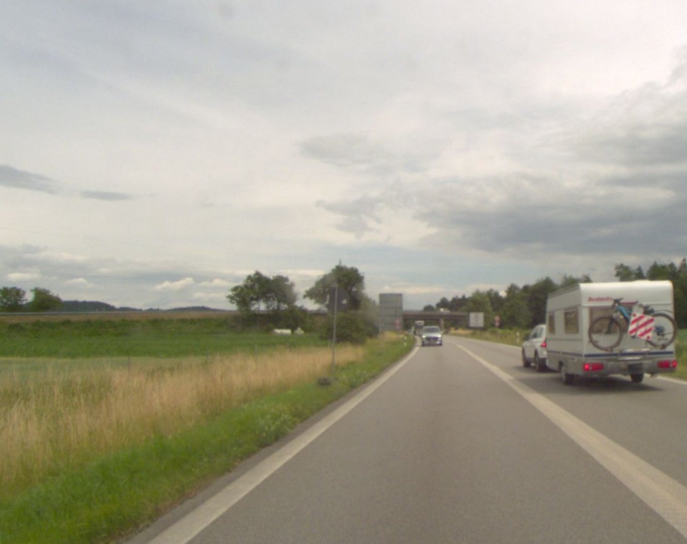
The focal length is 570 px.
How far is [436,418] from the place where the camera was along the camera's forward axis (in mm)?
10399

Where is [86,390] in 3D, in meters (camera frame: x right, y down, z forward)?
(-6.70, 3.27, 16.72)

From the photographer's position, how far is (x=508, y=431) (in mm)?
8659

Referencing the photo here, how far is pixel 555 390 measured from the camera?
13.5 metres

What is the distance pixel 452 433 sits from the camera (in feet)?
28.3

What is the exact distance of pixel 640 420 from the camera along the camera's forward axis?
8826 millimetres

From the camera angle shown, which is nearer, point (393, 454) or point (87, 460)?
point (393, 454)

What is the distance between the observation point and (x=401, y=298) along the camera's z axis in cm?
7363

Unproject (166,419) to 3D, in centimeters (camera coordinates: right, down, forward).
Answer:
(-321, 279, 1132)

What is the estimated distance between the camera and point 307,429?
10.1m

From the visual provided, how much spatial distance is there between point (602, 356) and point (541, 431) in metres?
2.84

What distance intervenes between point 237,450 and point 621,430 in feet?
18.7

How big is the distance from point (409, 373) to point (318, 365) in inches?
178

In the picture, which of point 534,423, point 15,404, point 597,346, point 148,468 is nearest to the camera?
point 148,468

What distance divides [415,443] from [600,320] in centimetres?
496

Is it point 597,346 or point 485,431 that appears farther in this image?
point 597,346

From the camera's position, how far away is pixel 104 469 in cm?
758

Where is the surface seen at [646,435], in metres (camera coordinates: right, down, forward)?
(4.46, 2.37, 7.61)

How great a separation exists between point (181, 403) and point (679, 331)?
9666 millimetres

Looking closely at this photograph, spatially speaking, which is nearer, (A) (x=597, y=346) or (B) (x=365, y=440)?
(B) (x=365, y=440)

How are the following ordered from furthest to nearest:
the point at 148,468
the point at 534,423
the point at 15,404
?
1. the point at 15,404
2. the point at 534,423
3. the point at 148,468

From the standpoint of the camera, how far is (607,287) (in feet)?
32.8

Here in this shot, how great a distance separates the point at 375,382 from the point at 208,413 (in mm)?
6015
